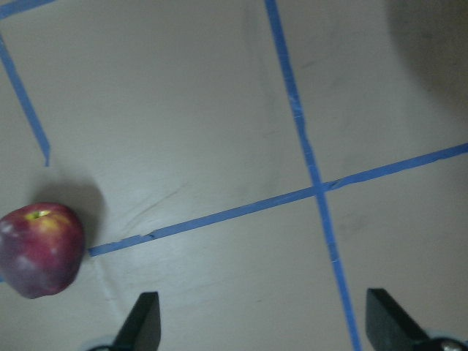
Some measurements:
the apple at pixel <41, 234> side relative to gripper (left/right): left
the apple at pixel <41, 234> distance from viewpoint: 30 cm
